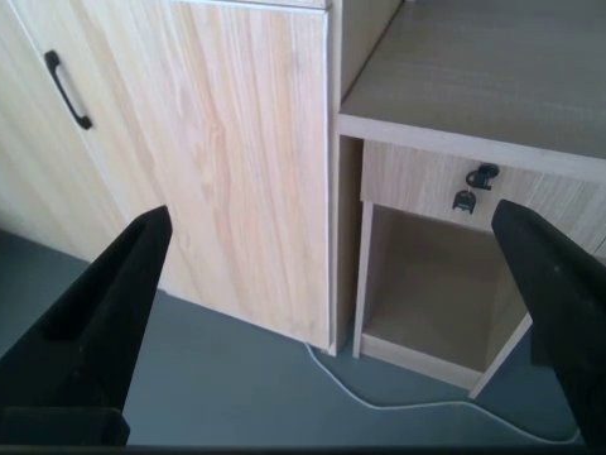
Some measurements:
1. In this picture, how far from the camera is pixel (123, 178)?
67.2 centimeters
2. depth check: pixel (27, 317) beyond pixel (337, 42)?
Yep
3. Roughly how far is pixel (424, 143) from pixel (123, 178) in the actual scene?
48.6 centimeters
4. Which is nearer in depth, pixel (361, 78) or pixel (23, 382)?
Pixel (23, 382)
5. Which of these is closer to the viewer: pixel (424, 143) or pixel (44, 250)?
Pixel (424, 143)
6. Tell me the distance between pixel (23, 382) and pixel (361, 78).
47.6 centimeters
